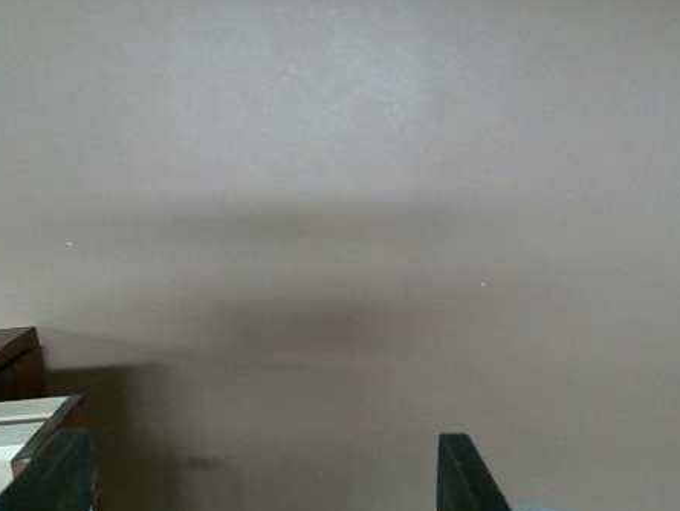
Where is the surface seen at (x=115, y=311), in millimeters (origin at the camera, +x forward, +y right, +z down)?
(477, -184, 45)

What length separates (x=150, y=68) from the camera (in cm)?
43.9

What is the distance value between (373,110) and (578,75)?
15.8 cm

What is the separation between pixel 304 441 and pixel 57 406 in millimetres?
218

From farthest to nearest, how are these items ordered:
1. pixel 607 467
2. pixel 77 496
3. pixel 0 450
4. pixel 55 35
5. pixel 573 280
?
pixel 607 467, pixel 573 280, pixel 55 35, pixel 0 450, pixel 77 496

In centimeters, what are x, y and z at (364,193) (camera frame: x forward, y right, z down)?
(46.6, 1.9, -4.9)

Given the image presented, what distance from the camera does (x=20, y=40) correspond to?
0.430m

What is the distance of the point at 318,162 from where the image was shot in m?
0.459

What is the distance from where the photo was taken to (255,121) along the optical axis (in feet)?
1.478

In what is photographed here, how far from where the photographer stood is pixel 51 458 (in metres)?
0.127

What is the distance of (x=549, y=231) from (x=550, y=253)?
17 mm

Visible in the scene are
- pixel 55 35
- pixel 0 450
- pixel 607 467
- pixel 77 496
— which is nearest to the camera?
pixel 77 496

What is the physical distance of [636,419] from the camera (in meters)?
0.515

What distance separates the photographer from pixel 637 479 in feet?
1.726

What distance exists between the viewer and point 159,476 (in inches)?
20.02

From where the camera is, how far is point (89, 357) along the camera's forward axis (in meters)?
0.484

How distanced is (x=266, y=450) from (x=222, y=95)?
11.62 inches

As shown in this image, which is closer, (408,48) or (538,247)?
(408,48)

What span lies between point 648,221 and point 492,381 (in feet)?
0.582

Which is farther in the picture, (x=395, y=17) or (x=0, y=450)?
(x=395, y=17)

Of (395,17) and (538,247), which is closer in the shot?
(395,17)

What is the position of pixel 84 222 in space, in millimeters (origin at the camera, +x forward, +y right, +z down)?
(461, -204, -26)

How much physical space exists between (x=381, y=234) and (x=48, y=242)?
0.268 meters
